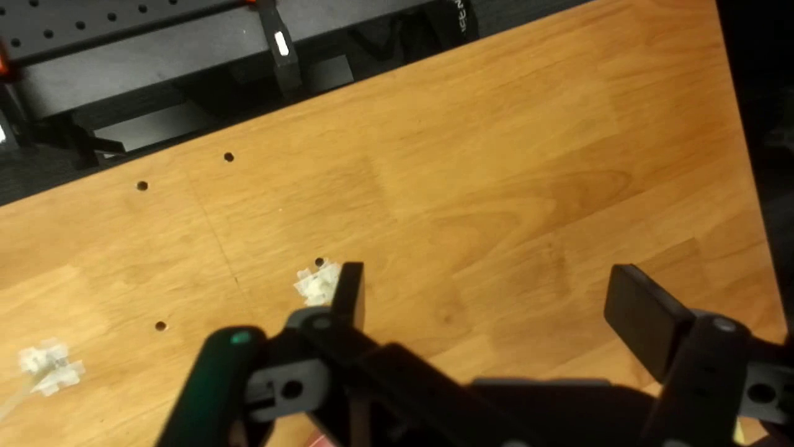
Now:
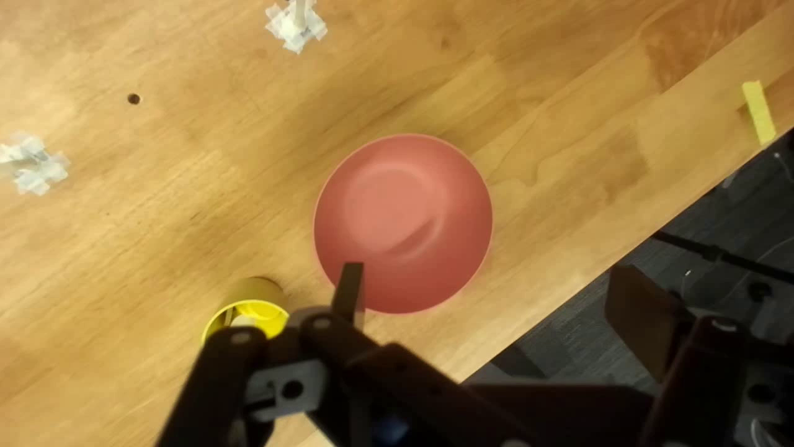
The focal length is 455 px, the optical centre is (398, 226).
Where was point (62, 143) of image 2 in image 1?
[85, 353]
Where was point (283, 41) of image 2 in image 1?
[305, 298]
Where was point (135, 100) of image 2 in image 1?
[161, 328]
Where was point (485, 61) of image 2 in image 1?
[480, 339]
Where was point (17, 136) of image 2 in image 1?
[47, 342]
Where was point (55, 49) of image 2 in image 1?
[108, 278]
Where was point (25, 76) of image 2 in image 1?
[74, 295]
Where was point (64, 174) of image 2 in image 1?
[76, 380]
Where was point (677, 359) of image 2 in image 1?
on the gripper
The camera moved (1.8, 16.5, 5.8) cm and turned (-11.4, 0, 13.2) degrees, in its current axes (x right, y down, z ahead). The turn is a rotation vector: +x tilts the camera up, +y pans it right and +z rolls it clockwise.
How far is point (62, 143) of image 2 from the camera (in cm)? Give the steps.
Same point in image 1: (85, 353)
Lens distortion: small
Corrected for the turn = (85, 353) rotated by (11.4, 0, -13.2) degrees = (126, 324)
Shift in y = 324 − 143 = 181 px
Pixels from centre = 324 − 226 = 98 px
Depth = (focal length × move down − pixels from centre × move ahead) / shift = (455 × 16.5 − 98 × 5.8) / 181 = (7507.5 − 568.4) / 181 = 6939.1 / 181 = 38.3 cm
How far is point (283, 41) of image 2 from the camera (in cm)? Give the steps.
Same point in image 1: (305, 298)
Lens distortion: small
Corrected for the turn = (305, 298) rotated by (11.4, 0, -13.2) degrees = (315, 227)
Shift in y = 227 − 41 = 186 px
Pixels from centre = 227 − 226 = 1 px
Depth = (focal length × move down − pixels from centre × move ahead) / shift = (455 × 16.5 − 1 × 5.8) / 186 = (7507.5 − 5.8) / 186 = 7501.7 / 186 = 40.3 cm
